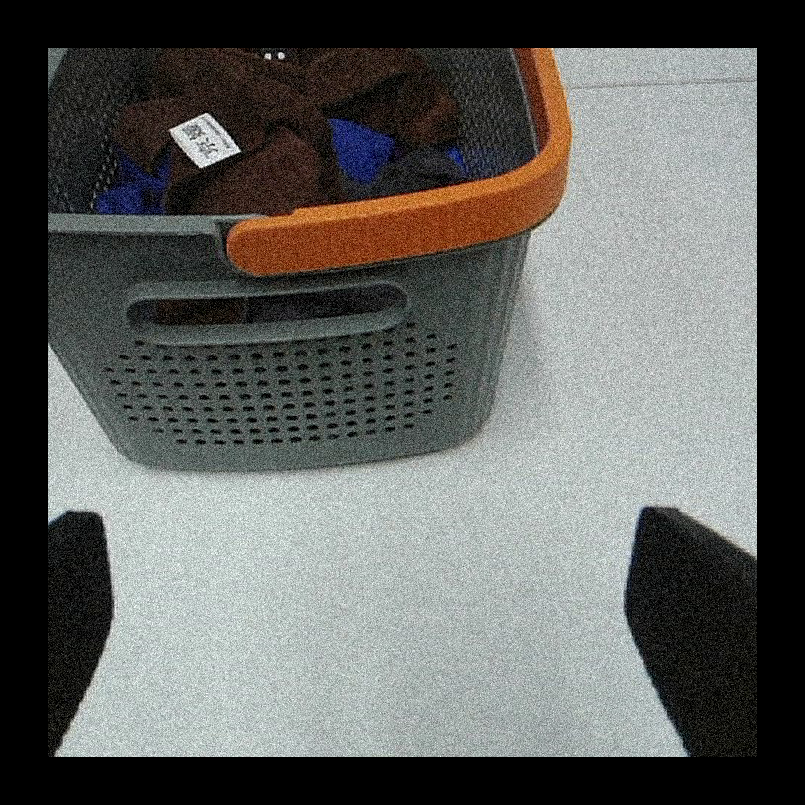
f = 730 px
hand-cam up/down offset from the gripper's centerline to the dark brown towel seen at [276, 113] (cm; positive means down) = -6
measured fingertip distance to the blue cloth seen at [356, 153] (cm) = 43
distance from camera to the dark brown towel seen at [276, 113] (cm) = 44
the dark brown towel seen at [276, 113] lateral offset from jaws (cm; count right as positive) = -5
